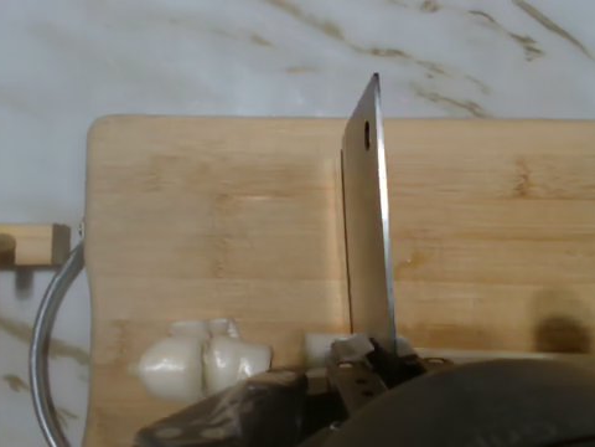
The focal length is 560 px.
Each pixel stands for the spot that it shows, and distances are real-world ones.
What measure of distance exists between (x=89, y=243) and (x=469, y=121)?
0.188 m

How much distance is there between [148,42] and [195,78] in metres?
0.031

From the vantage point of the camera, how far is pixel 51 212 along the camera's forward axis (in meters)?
0.277

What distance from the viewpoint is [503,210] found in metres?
0.268

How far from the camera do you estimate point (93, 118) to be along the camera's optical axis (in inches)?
11.15

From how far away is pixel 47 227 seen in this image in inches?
10.09

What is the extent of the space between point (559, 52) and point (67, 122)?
0.255 metres

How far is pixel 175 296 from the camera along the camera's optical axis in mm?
258

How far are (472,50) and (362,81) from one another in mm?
59

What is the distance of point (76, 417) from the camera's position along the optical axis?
0.269 meters

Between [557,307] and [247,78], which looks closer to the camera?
[557,307]

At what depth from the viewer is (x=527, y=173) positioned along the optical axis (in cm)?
27.0

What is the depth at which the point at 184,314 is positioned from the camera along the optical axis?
0.846ft

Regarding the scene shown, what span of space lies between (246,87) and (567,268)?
0.583 ft

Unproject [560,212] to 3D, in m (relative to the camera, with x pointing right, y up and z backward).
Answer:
(0.123, 0.005, -0.269)

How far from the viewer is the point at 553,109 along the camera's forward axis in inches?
11.56

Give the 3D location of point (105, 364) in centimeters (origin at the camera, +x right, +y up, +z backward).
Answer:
(-8.8, -6.5, -25.4)

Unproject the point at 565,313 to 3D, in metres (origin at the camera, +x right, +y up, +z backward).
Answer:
(0.123, -0.041, -0.265)

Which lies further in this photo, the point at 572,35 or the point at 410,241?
the point at 572,35

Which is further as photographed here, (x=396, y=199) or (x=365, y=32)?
(x=365, y=32)

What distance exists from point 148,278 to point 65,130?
0.297 ft
